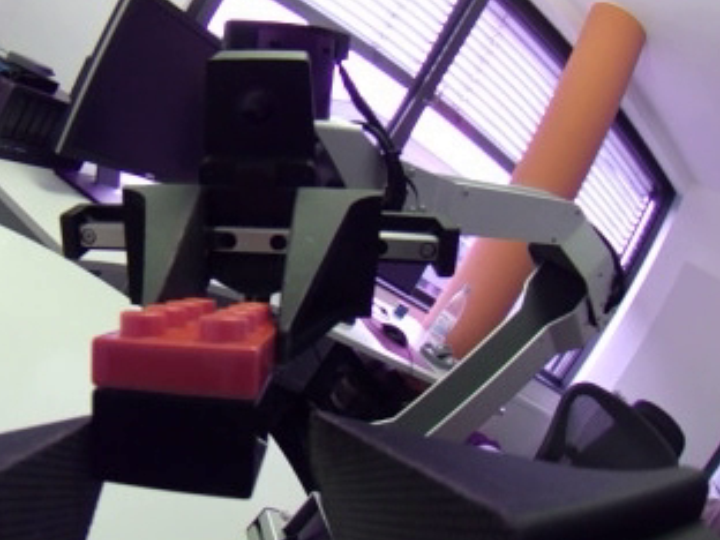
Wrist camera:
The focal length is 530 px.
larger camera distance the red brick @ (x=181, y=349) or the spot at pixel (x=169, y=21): The spot at pixel (x=169, y=21)
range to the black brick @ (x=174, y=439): 0.086 m
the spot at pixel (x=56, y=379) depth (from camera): 0.501 m
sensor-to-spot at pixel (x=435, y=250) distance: 0.208 m
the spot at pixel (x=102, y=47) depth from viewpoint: 0.951 m
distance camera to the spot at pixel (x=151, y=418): 0.086 m
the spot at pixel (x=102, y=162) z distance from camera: 1.122 m
